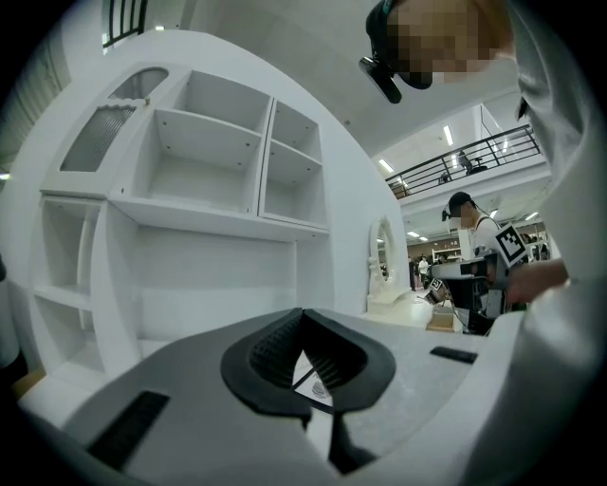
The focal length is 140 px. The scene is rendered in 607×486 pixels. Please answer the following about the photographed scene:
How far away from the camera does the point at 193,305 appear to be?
447 millimetres

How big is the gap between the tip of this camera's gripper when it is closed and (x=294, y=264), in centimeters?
63.5

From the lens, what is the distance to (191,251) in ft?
1.560

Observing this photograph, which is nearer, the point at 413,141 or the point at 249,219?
the point at 249,219

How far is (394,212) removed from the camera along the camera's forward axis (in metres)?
1.773

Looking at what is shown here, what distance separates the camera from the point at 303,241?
700mm

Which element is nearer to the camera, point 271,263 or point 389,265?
point 271,263

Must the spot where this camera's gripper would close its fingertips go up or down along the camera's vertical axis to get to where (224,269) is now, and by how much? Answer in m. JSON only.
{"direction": "down", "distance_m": 0.059}

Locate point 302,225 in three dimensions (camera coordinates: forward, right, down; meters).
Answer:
(0.480, -0.002, -0.056)

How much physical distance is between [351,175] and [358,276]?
35.34 inches

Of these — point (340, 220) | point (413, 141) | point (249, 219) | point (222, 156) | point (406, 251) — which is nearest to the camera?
point (249, 219)

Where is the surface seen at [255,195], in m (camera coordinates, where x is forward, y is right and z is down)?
(0.397, -0.137, -0.137)

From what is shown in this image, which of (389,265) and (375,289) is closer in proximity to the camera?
(375,289)

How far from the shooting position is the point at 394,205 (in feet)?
6.040

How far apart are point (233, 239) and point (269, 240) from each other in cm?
17.0

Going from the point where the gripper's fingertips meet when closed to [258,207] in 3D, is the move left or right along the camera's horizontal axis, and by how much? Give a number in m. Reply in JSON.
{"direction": "left", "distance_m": 0.136}

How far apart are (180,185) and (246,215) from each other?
0.381 metres

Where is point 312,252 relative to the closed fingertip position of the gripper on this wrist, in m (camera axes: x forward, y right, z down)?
(0.523, 0.036, -0.008)

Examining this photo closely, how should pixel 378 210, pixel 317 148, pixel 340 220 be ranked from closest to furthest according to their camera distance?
pixel 317 148, pixel 340 220, pixel 378 210

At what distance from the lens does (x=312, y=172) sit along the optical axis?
64.4cm

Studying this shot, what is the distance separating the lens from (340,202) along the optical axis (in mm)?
1020

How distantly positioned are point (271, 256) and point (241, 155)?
47.0cm

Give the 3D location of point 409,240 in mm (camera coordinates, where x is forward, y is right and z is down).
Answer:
(5220, 4479, -53)

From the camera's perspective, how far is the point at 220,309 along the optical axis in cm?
50.3

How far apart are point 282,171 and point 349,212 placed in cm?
64.3

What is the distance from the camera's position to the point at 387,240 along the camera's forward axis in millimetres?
1474

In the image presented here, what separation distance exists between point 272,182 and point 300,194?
0.156 metres
